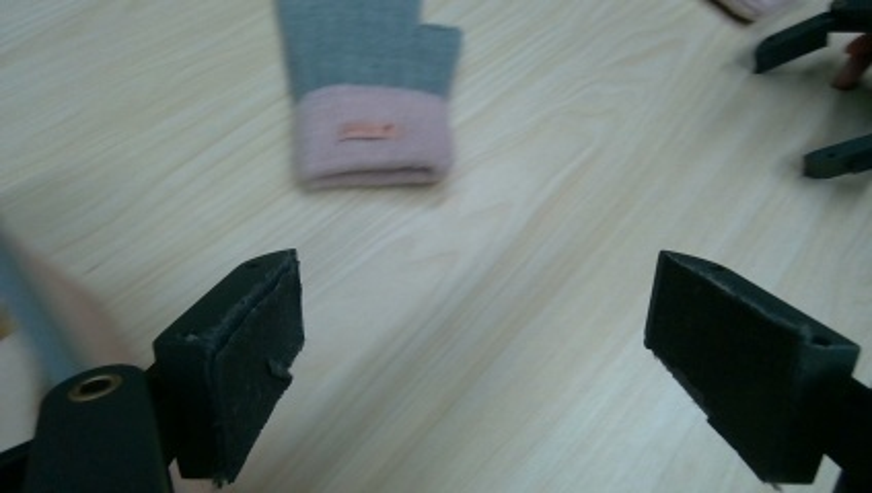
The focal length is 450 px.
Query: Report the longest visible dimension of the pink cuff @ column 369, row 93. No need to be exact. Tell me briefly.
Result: A ruler laid along the pink cuff @ column 369, row 93 would read about 8 cm.
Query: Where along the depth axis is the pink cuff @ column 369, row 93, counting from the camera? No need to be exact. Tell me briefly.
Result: The depth of the pink cuff @ column 369, row 93 is 24 cm.
